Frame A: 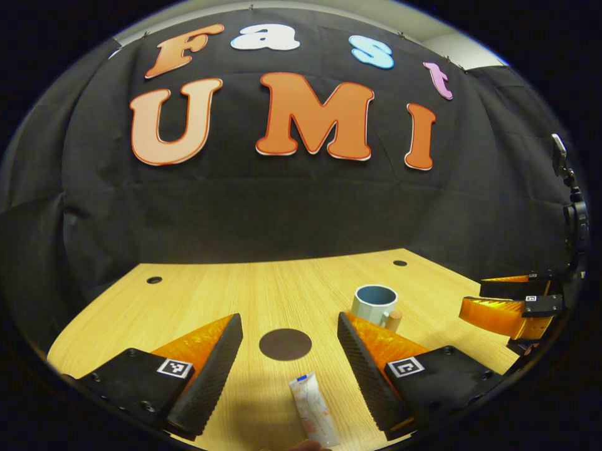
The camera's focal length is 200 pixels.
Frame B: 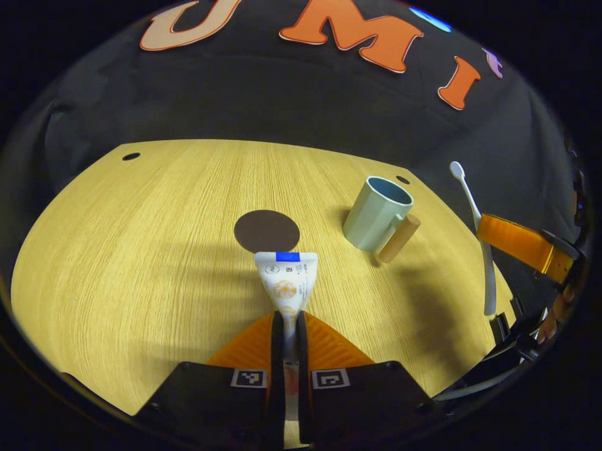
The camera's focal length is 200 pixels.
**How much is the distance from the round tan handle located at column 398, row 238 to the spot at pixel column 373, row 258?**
70mm

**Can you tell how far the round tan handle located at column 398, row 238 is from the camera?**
230mm

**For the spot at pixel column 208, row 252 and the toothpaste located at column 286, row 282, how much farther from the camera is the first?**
97mm

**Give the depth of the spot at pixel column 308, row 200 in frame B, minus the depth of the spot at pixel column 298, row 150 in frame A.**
-227mm

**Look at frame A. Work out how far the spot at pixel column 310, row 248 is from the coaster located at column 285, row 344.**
455mm

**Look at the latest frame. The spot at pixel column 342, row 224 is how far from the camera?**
336mm

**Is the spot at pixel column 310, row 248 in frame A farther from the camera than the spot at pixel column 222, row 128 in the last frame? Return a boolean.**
true

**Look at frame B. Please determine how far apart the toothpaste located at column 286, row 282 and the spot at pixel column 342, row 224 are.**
226mm

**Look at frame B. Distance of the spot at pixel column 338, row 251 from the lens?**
283mm

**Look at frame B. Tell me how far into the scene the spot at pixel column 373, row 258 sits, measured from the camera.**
287mm

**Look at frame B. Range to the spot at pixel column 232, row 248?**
242mm

